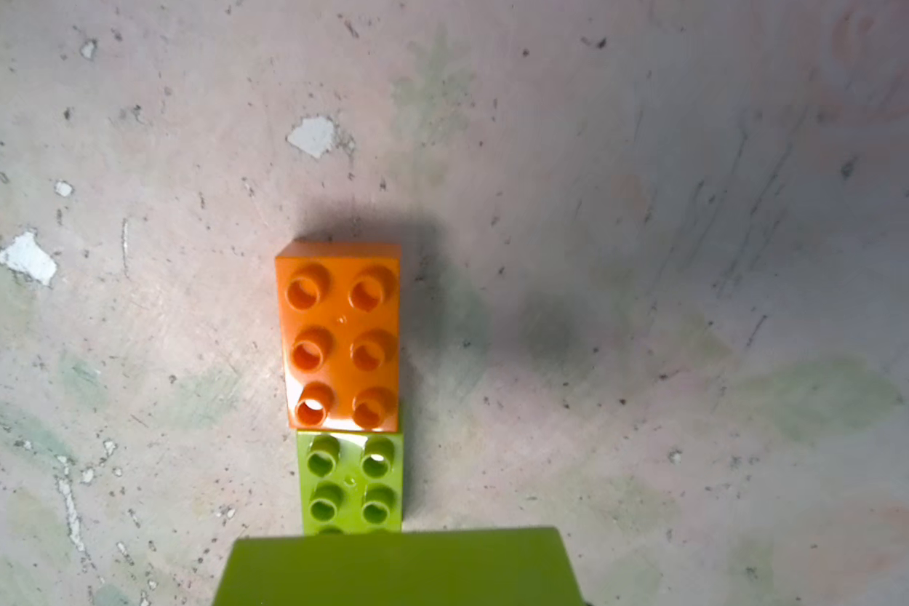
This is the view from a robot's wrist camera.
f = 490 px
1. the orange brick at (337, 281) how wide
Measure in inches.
Approximately 1.2 inches.
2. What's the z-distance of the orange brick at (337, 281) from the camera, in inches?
Approximately 5.0 inches.
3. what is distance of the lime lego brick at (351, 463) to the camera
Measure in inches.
Approximately 5.7 inches.
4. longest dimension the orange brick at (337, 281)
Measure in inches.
Approximately 1.9 inches.
